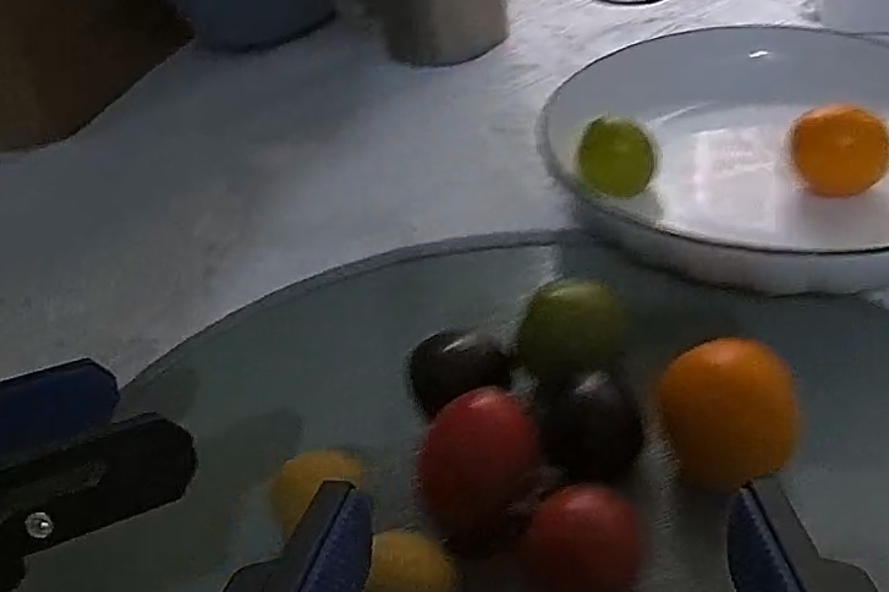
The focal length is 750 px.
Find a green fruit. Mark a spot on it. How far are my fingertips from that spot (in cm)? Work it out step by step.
Where the fingertips would meet: at (553, 501), depth: about 12.9 cm
Green fruit: at (615, 149), depth: about 25.3 cm
Forward = object depth - fingertip depth = 25.3 - 12.9 = 12.4 cm
Right of the fingertips: about 2.2 cm
Down from the fingertips: about -8.6 cm
Total distance = sqrt(forward^2 + right^2 + down^2) = sqrt(12.4^2 + 2.2^2 + (-8.6)^2) = 15.2 cm
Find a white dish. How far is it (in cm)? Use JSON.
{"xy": [724, 210], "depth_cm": 25.6}
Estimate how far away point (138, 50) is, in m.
0.452
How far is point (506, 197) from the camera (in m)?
0.293
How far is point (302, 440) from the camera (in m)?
0.207
